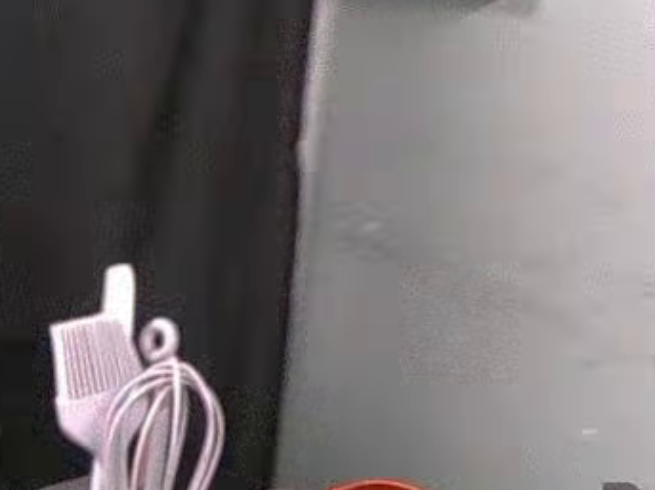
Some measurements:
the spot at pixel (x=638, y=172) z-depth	0.694 m.
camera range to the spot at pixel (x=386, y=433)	0.945 m.
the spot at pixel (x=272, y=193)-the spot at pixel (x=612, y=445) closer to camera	The spot at pixel (x=612, y=445).
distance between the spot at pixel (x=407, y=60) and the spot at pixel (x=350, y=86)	0.093 m.
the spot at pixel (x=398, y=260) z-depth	0.906 m.
